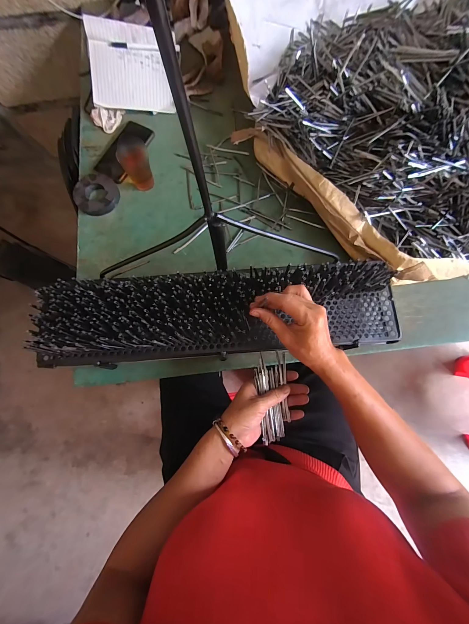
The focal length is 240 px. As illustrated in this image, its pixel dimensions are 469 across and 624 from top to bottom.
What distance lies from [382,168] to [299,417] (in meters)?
0.46

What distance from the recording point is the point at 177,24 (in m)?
0.64

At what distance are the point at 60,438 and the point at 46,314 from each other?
37.84 inches

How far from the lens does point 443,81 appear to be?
17.88 inches

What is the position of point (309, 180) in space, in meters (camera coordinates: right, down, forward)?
(0.152, -0.264, 0.493)

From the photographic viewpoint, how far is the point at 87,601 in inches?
10.85

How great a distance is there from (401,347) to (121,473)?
112.8 cm

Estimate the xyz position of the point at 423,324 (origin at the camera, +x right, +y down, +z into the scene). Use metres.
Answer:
(0.382, 0.024, 0.494)

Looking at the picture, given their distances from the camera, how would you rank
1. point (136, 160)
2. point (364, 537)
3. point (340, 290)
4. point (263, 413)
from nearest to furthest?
point (364, 537) < point (263, 413) < point (340, 290) < point (136, 160)

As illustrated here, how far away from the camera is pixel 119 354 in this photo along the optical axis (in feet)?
1.34

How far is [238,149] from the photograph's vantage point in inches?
23.31

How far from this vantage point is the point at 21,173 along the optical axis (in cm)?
119.5

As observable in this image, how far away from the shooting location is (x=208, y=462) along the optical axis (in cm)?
33.0

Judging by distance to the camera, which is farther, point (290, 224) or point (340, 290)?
point (290, 224)

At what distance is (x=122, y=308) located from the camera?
378 mm

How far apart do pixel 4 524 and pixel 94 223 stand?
1.30m

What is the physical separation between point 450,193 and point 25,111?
1475 millimetres

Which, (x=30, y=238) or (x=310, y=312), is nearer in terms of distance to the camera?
(x=310, y=312)

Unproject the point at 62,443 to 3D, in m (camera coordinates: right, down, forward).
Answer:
(-0.714, 0.547, 1.016)

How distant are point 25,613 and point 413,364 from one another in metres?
1.79

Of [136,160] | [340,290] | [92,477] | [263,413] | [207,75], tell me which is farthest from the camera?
[92,477]

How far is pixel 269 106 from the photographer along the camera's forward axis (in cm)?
49.1

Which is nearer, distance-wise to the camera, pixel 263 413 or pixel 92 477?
pixel 263 413
